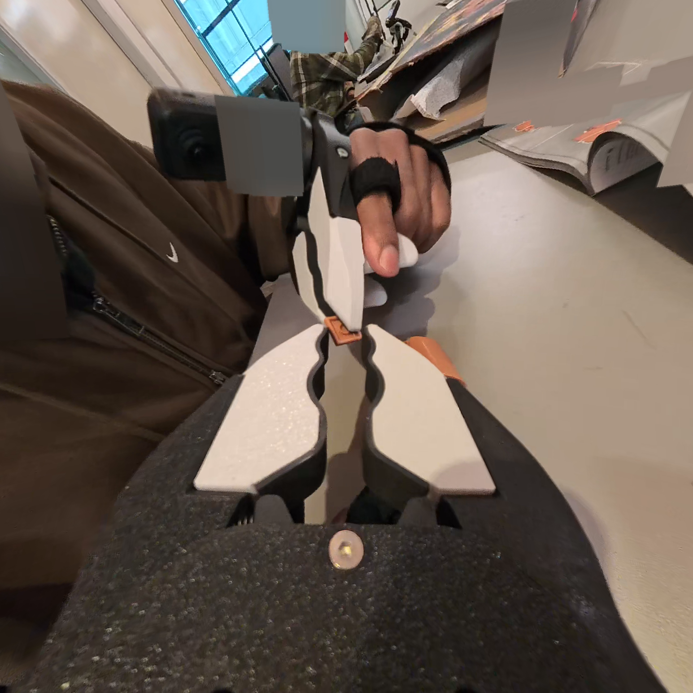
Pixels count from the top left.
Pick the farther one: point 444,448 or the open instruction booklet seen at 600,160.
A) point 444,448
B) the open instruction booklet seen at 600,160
B) the open instruction booklet seen at 600,160

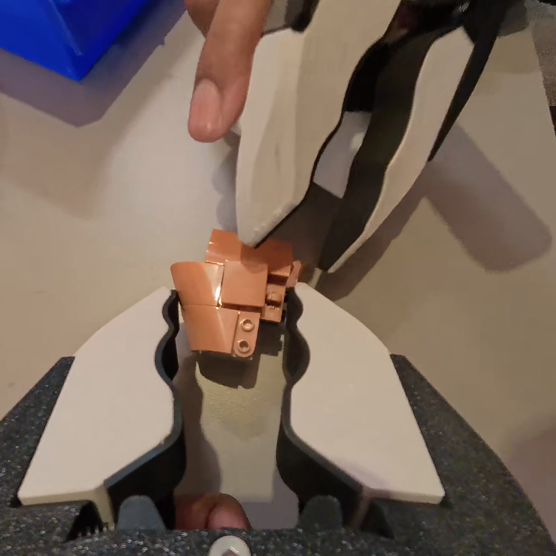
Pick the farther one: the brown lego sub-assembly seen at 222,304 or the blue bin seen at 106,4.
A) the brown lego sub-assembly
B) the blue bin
B) the blue bin

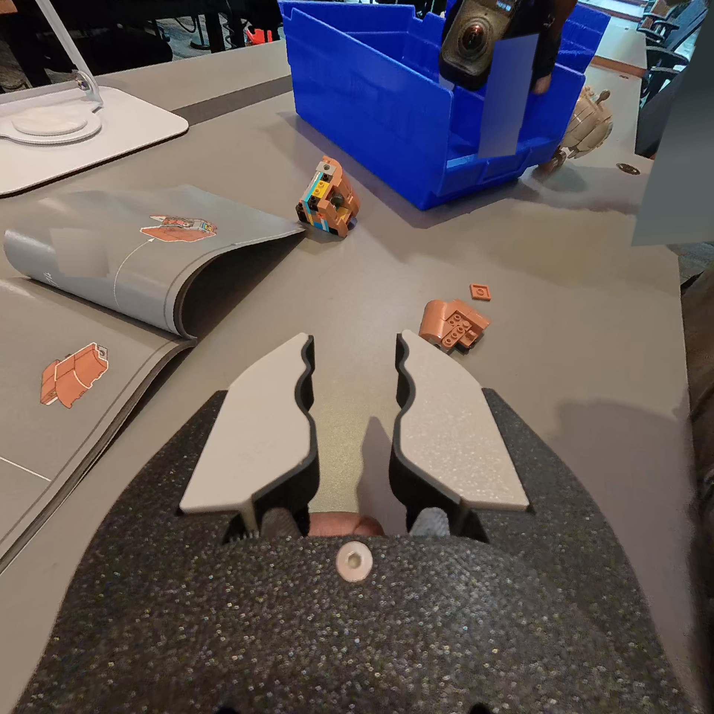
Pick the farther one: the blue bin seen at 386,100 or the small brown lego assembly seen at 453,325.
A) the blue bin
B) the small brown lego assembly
A) the blue bin

